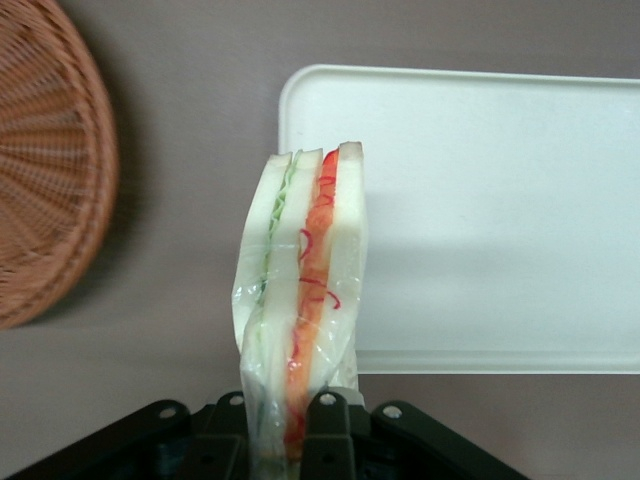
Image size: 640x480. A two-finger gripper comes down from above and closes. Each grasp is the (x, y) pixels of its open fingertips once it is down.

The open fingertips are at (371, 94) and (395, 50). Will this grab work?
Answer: No

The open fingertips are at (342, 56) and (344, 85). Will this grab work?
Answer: Yes

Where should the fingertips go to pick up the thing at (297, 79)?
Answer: [[382, 46], [383, 97]]

